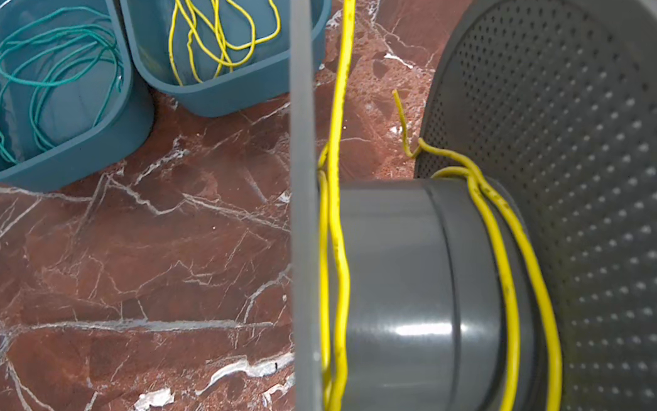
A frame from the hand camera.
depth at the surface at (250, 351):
33.1 centimetres.
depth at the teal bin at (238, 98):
35.5 centimetres.
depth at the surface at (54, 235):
37.3 centimetres.
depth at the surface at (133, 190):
37.8 centimetres.
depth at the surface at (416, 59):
38.5 centimetres.
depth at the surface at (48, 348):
34.7 centimetres.
